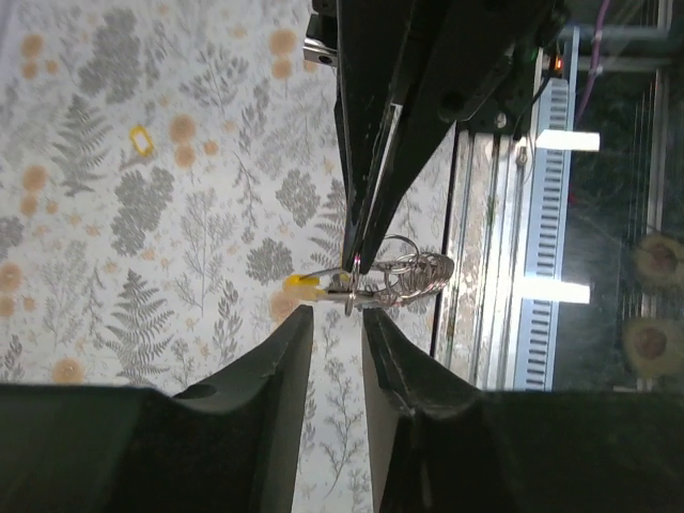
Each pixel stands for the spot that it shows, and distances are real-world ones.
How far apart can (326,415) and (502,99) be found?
43.0cm

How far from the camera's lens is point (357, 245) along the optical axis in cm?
16.8

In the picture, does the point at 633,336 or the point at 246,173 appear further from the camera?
the point at 246,173

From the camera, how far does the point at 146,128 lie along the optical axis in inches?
22.83

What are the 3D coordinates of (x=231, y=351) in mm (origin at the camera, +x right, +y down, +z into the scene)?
(-141, 111, 517)

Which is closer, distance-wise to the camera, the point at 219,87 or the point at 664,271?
the point at 664,271

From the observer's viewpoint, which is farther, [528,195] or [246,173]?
[246,173]

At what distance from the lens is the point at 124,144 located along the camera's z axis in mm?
582

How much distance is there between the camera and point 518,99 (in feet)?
1.616

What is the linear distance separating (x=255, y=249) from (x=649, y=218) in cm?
46.1

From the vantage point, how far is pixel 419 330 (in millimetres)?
485

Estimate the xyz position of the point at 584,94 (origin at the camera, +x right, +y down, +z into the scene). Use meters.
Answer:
(0.286, -0.200, 0.491)

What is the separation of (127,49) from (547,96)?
0.585 meters

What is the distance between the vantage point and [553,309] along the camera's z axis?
464 mm

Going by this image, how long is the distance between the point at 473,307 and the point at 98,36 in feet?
2.174

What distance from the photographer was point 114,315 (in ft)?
1.803

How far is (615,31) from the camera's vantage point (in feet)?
1.629
